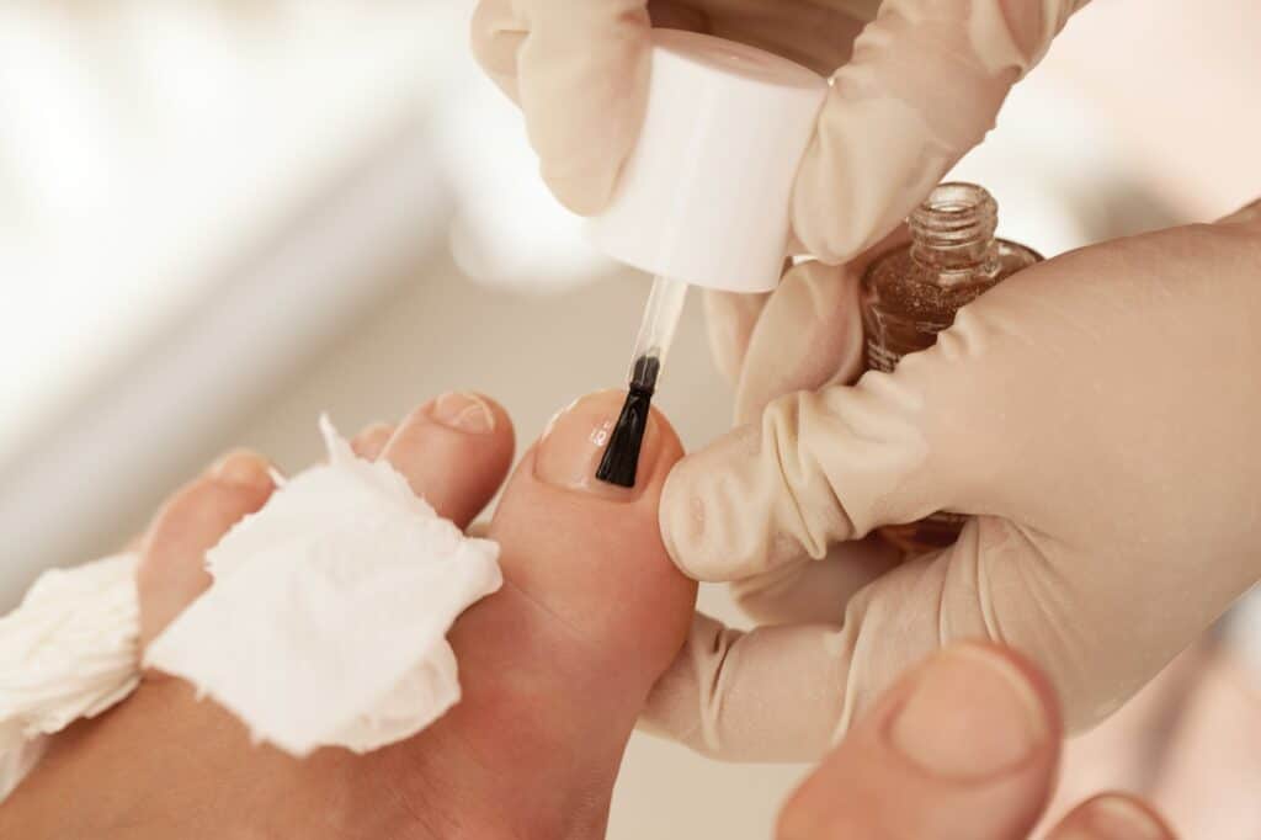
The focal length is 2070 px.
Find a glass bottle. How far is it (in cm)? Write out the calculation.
Position in the image: (934, 302)
Opposite edges: (895, 543), (953, 182)
Span in pixels = sqrt((953 - 895)^2 + (543 - 182)^2) = 366 px
Actual span: about 5.4 cm
Distance = focal length * actual span / span in pixels = 2070 * 5.4 / 366 = 30.5 cm
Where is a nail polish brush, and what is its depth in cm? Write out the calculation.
Position in the image: (703, 196)
Opposite edges: (613, 483), (749, 48)
Span in pixels = sqrt((749 - 613)^2 + (483 - 48)^2) = 456 px
Actual span: about 6.0 cm
Distance = focal length * actual span / span in pixels = 2070 * 6.0 / 456 = 27.2 cm
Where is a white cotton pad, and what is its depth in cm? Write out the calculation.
Position in the image: (331, 610)
Opposite edges: (213, 697), (451, 524)
Span in pixels = sqrt((451 - 213)^2 + (697 - 524)^2) = 294 px
Actual span: about 3.9 cm
Distance = focal length * actual span / span in pixels = 2070 * 3.9 / 294 = 27.5 cm
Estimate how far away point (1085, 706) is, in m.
0.29
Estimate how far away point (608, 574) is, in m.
0.31
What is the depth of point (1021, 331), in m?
0.27
